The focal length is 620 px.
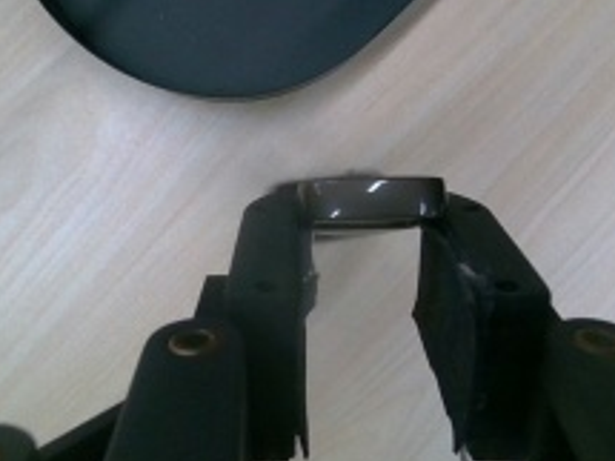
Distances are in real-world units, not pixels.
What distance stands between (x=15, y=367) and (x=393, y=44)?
19.6cm

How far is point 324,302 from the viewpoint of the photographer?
250mm

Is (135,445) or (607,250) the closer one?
(135,445)

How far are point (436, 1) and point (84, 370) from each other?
0.659 feet

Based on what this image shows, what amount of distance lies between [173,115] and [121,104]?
2.0 cm

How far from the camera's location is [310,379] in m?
0.254

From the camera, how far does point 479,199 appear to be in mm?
249

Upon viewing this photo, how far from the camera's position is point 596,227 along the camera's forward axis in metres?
0.254

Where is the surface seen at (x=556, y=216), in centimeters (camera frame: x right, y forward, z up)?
(10.1, 25.2, 0.6)

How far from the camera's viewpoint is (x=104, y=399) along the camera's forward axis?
0.819 feet

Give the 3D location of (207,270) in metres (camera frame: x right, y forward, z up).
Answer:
(-0.040, 0.246, -0.016)

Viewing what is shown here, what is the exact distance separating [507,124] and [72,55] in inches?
6.74

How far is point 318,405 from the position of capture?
25.6cm

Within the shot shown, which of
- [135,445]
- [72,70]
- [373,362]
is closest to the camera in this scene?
[135,445]

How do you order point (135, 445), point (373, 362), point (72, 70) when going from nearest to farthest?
point (135, 445)
point (72, 70)
point (373, 362)

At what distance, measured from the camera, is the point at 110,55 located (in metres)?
0.231

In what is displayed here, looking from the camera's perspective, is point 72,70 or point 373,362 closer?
point 72,70

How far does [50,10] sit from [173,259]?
0.338 ft

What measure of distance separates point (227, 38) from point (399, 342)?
138 mm

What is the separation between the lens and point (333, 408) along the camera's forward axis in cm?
25.6

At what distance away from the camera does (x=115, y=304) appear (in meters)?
0.245

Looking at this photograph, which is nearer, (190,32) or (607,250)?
(190,32)

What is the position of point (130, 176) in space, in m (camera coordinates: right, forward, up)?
(-0.069, 0.239, 0.021)
